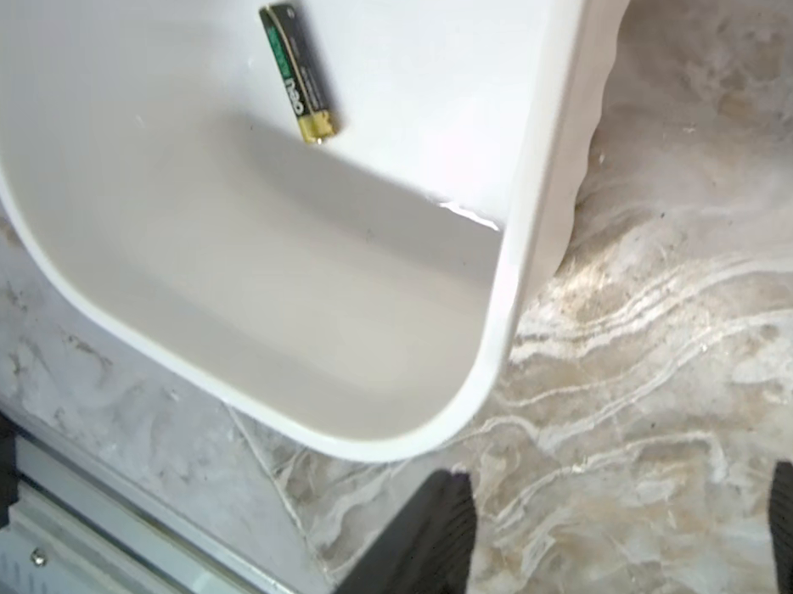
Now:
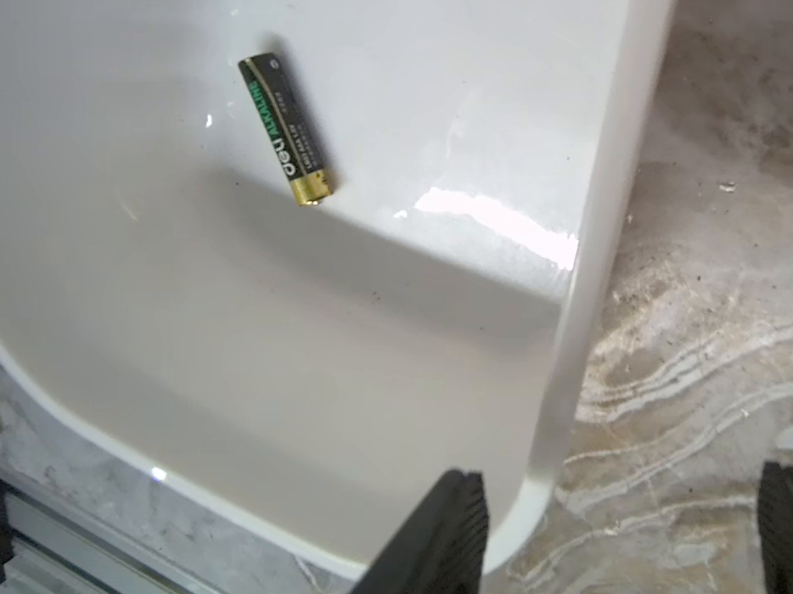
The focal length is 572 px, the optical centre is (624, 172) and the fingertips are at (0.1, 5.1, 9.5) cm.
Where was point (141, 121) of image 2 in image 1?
[170, 62]
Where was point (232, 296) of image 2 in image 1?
[238, 221]
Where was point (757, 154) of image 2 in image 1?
[715, 97]
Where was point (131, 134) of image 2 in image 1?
[159, 69]
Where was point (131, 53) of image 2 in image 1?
out of view
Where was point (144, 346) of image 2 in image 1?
[158, 253]
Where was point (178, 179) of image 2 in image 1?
[199, 118]
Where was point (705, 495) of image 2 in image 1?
[667, 430]
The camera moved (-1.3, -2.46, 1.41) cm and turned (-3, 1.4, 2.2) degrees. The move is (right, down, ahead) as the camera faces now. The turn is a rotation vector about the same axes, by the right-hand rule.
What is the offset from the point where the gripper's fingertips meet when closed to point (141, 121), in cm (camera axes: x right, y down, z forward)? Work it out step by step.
Match in image 1: (170, 62)
Lens distortion: small
Without the rotation = (170, 62) rotated by (3, -1.4, -2.2) degrees = (137, 46)
Disparity in y = 46 - 121 = -75 px
Pixels from centre = 46 - 172 = -126 px
Depth = (focal length * move down - pixels from centre * move ahead) / disparity = (572 * (-2.46) - (-126) * 1.41) / (-75) = (-1407.12 - (-177.66)) / (-75) = -1229.46 / (-75) = 16.4 cm
Right of the camera = (x - centre x) * depth / focal length = (141 - 624) * 16.4 / 572 = -13.8 cm
Down from the camera = (y - centre y) * depth / focal length = (121 - 172) * 16.4 / 572 = -1.5 cm
Offset = (right, down, depth) - fingertips = (-13.8, -1.5, 16.4) - (0.1, 5.1, 9.5) = (-13.9, -6.6, 6.9) cm
Between the fingers? no
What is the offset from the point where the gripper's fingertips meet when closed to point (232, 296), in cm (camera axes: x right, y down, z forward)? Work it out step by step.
Match in image 1: (238, 221)
Lens distortion: small
Without the rotation = (238, 221) rotated by (3, -1.4, -2.2) degrees = (220, 207)
Disparity in y = 207 - 296 = -89 px
Pixels from centre = 207 - 172 = 35 px
Depth = (focal length * move down - pixels from centre * move ahead) / disparity = (572 * (-2.46) - 35 * 1.41) / (-89) = (-1407.12 - 49.35) / (-89) = -1456.47 / (-89) = 16.4 cm
Right of the camera ≈ -11.2 cm
Down from the camera ≈ 3.3 cm
Offset = (right, down, depth) - fingertips = (-11.2, 3.3, 16.4) - (0.1, 5.1, 9.5) = (-11.3, -1.8, 6.9) cm
Between the fingers? no
